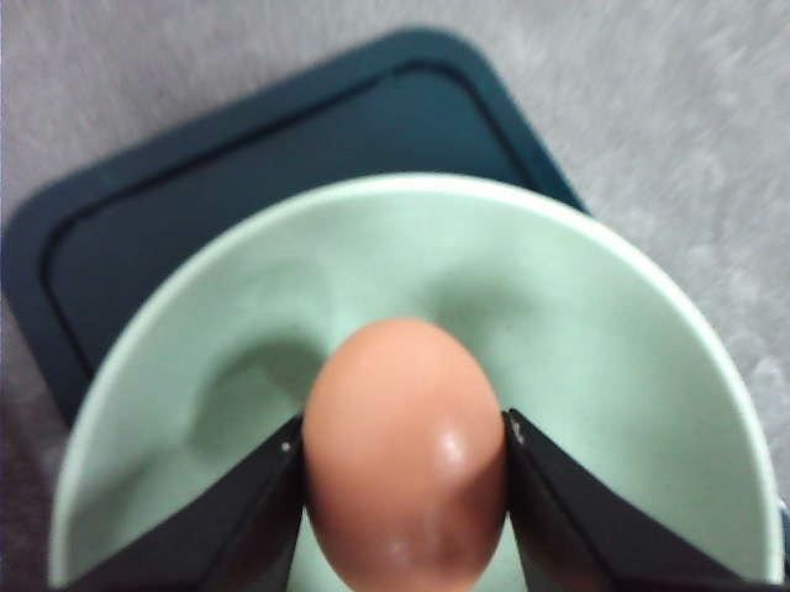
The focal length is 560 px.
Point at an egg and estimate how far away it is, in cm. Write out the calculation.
Pixel: (404, 426)
Endpoints: (305, 455), (504, 455)
Apparent size = 504 - 305 = 199 px
True size ≈ 3.9 cm
Distance = focal length × true size / apparent size = 560 × 3.9 / 199 = 11.0 cm
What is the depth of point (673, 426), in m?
0.125
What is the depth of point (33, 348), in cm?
15.7
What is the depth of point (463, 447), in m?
0.105
